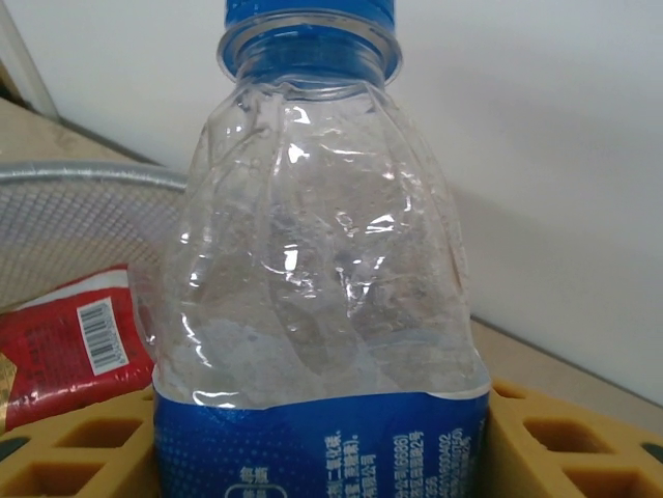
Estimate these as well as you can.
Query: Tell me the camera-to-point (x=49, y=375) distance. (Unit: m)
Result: 0.142 metres.
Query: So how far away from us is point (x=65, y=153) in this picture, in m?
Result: 0.508 metres.
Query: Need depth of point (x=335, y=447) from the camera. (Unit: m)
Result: 0.060 metres.
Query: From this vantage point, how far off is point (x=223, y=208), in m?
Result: 0.085 metres.
